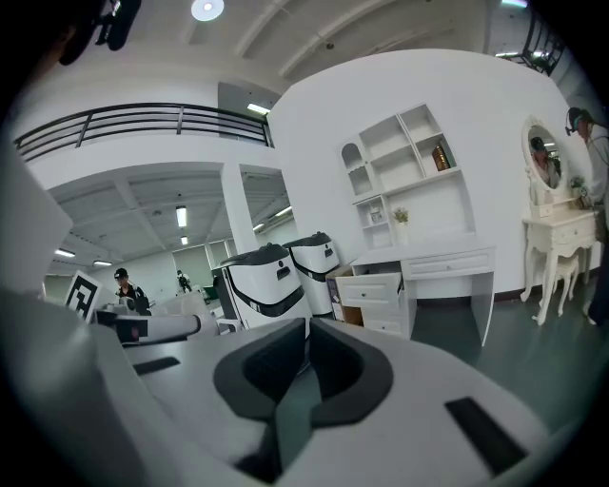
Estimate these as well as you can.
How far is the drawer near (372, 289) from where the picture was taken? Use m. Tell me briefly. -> Roughly 0.79m from the viewpoint.
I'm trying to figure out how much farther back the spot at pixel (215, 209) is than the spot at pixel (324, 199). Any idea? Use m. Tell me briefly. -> By about 1.53m.
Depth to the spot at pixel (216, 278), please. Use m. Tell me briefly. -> That's 1.11m.
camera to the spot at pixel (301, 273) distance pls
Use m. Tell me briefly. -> About 1.49m from the camera.
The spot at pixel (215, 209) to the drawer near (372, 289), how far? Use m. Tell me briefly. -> That's roughly 4.04m.
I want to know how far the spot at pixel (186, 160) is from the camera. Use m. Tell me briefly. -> I'd say 1.29m.
